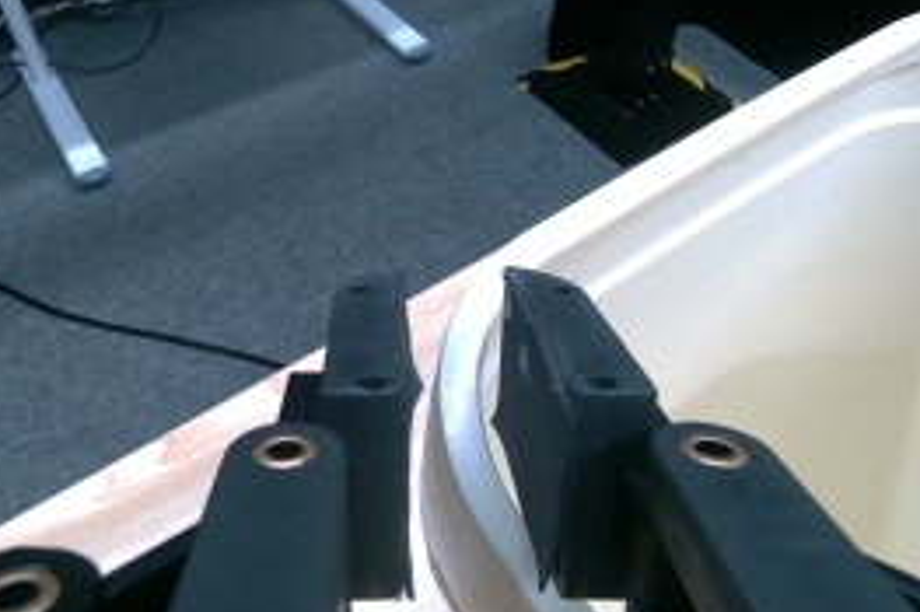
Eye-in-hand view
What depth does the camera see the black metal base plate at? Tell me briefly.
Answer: That's 61.4in.
